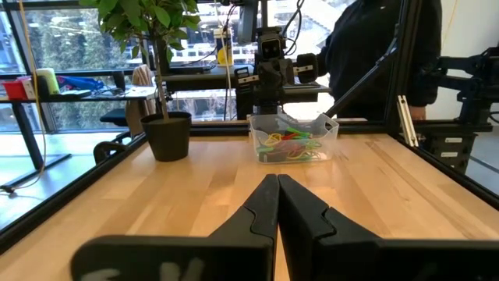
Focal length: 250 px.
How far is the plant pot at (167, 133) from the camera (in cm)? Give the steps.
Actual span ≈ 9.4 cm
Opposite edges: (148, 139), (189, 134)
Span in pixels = sqrt((189 - 148)^2 + (139 - 134)^2) = 41 px
Depth = focal length * actual span / span in pixels = 250 * 9.4 / 41 = 57.3 cm
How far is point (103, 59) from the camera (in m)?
3.244
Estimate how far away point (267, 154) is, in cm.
56.8
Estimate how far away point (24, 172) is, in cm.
259.7
